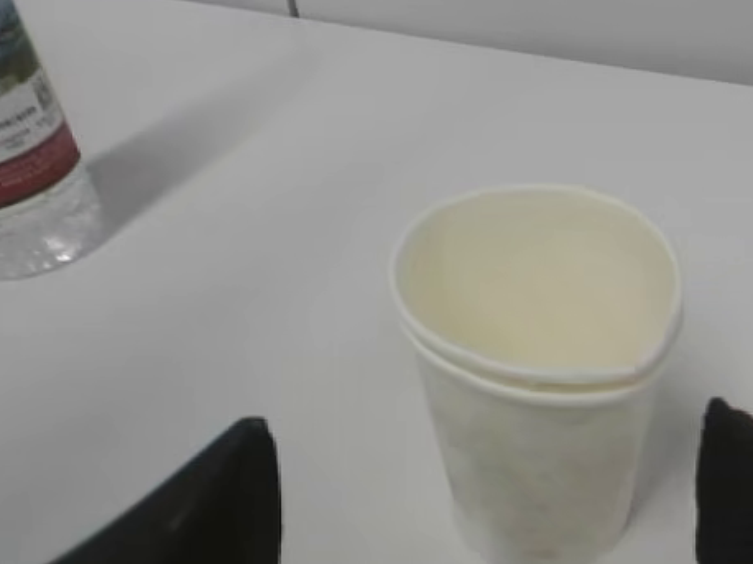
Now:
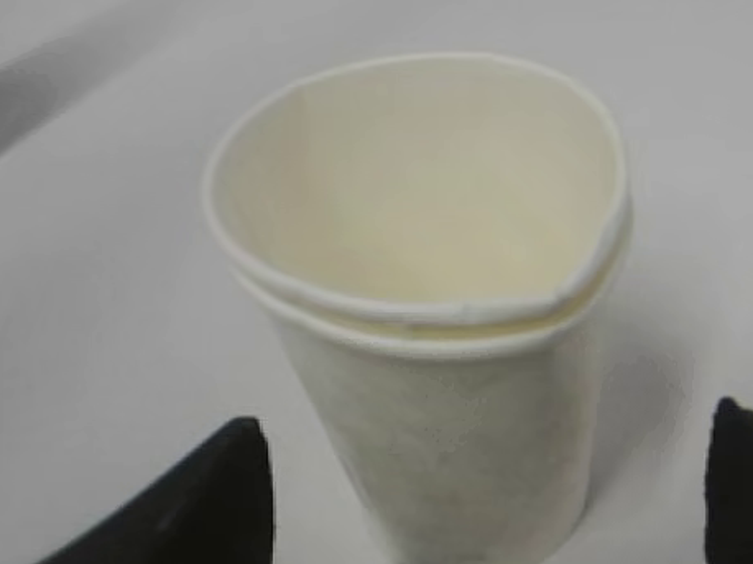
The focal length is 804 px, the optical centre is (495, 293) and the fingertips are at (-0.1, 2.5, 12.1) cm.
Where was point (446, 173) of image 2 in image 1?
[536, 270]
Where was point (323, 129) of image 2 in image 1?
[456, 234]
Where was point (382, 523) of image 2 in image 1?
[482, 524]
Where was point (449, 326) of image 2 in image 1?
[564, 384]
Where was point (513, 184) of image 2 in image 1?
[586, 280]
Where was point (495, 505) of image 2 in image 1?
[570, 512]
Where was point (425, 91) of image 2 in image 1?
[526, 210]
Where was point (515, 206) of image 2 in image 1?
[586, 296]
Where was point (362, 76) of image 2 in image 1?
[484, 198]
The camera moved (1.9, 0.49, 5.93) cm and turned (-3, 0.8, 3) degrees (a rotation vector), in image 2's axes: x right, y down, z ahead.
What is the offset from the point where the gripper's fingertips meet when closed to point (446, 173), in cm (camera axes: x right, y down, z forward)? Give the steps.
Match in image 1: (536, 270)
Lens distortion: small
Corrected for the turn = (536, 270) rotated by (3, -0.8, -3) degrees = (522, 226)
Shift in x = 522 − 446 = 76 px
Pixels from centre = 522 − 495 = 27 px
Depth = (focal length × move right − pixels from centre × move ahead) ÷ shift = (804 × 1.9 − 27 × 5.93) ÷ 76 = (1527.6 − 160.11) ÷ 76 = 1367.49 ÷ 76 = 18.0 cm
Right of the camera = (x − centre x) × depth ÷ focal length = (446 − 495) × 18.0 ÷ 804 = -1.1 cm
Down from the camera = (y − centre y) × depth ÷ focal length = (173 − 293) × 18.0 ÷ 804 = -2.7 cm
From the fingertips = (right, down, depth) − fingertips = (-1.1, -2.7, 18.0) − (-0.1, 2.5, 12.1) = (-1.0, -5.2, 5.9) cm
Between the fingers? no
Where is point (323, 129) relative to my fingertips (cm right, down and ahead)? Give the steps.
Match in image 1: (456, 234)
Lens distortion: small
Corrected for the turn = (456, 234) rotated by (3, -0.8, -3) degrees = (440, 194)
Shift in x = 440 − 323 = 117 px
Pixels from centre = 440 − 495 = -55 px
Depth = (focal length × move right − pixels from centre × move ahead) ÷ shift = (804 × 1.9 − (-55) × 5.93) ÷ 117 = (1527.6 − (-326.15)) ÷ 117 = 1853.75 ÷ 117 = 15.8 cm
Right of the camera = (x − centre x) × depth ÷ focal length = (323 − 495) × 15.8 ÷ 804 = -3.4 cm
Down from the camera = (y − centre y) × depth ÷ focal length = (129 − 293) × 15.8 ÷ 804 = -3.2 cm
From the fingertips = (right, down, depth) − fingertips = (-3.4, -3.2, 15.8) − (-0.1, 2.5, 12.1) = (-3.3, -5.7, 3.7) cm
Between the fingers? no
